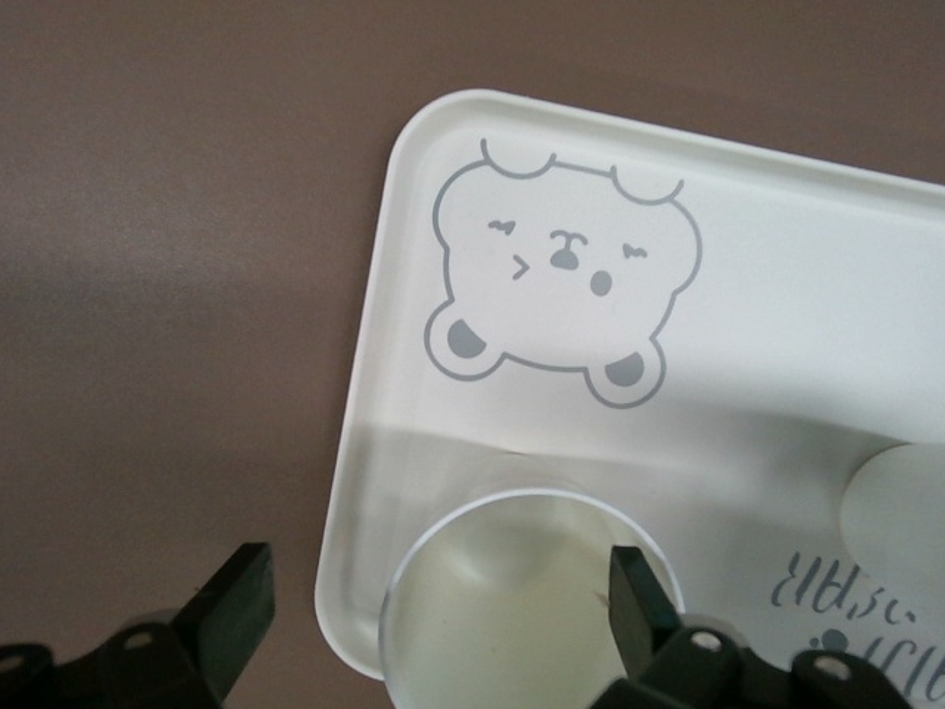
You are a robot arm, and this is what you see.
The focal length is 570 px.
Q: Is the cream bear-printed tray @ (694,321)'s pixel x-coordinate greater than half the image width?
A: yes
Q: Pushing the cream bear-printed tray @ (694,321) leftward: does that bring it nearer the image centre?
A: yes
